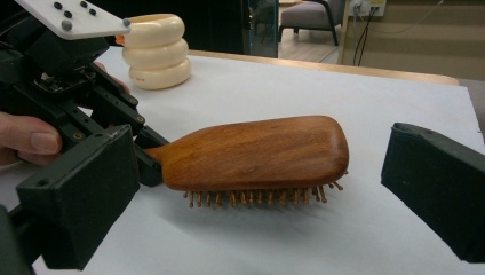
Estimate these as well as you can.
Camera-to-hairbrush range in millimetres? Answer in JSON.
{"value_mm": 153}
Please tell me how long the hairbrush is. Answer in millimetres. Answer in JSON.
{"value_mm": 122}
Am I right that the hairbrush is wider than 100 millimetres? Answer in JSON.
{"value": false}
